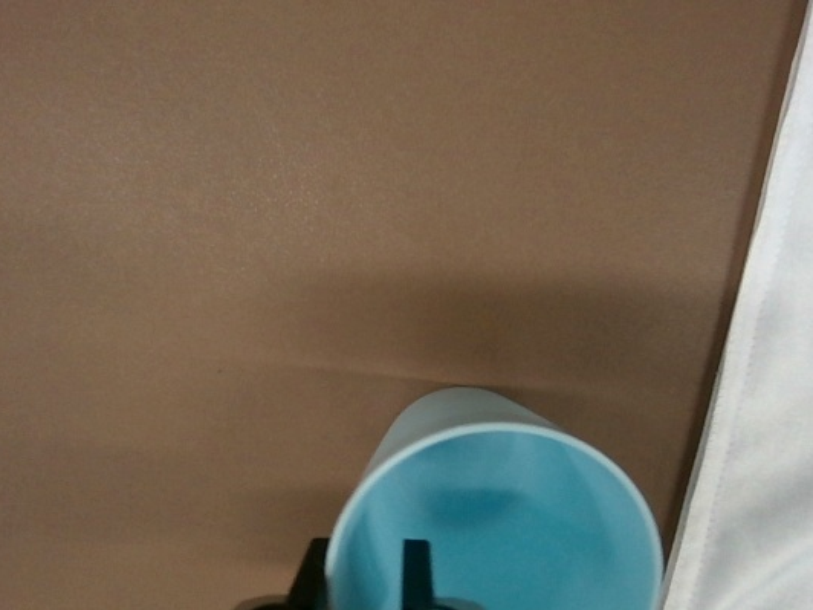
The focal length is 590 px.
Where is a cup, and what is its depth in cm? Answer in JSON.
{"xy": [541, 531], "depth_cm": 19.1}
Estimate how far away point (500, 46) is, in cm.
18.9
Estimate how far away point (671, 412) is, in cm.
21.3
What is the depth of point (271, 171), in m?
0.196
